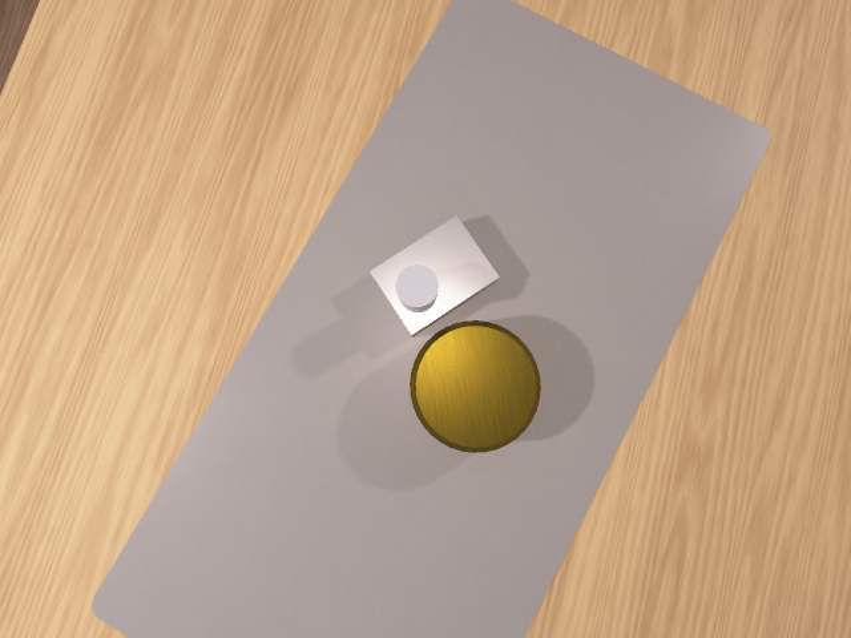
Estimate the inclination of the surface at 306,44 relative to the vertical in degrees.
90°
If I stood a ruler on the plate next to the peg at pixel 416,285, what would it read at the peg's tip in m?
0.03m
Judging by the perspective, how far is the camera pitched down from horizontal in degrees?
84°
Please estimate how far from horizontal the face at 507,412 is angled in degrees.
0°
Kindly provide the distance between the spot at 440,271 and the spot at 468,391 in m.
0.08m
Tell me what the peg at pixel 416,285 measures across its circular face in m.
0.03m
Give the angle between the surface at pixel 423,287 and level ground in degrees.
0°
